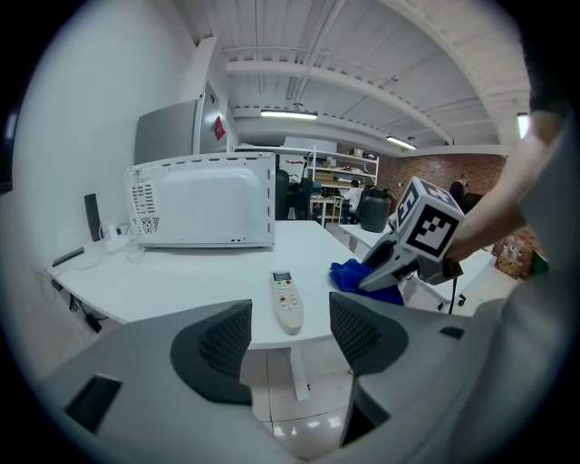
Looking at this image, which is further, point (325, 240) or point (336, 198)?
point (336, 198)

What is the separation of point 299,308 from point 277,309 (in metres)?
0.033

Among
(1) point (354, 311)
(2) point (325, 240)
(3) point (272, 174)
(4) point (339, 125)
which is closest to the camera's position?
(1) point (354, 311)

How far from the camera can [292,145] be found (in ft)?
11.538

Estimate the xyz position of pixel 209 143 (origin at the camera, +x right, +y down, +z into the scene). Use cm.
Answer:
(-52.6, -55.7, 71.5)

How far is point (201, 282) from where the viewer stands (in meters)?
0.242

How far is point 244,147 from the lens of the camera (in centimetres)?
289.9

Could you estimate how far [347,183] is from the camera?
339.3 cm

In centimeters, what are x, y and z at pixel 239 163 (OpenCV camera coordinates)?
(-12.3, -15.7, 29.2)

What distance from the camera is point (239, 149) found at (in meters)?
2.806

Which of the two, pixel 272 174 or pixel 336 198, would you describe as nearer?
pixel 272 174

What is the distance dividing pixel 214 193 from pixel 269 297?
9.98 inches

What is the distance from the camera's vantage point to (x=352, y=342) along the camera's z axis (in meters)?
0.063

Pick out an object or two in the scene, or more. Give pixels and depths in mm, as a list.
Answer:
- white microwave [204,200]: 287 mm
- white remote control [287,301]: 202 mm

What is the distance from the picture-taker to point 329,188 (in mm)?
3423

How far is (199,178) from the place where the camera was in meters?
0.266

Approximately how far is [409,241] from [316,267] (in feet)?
0.748

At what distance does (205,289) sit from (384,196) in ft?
2.507
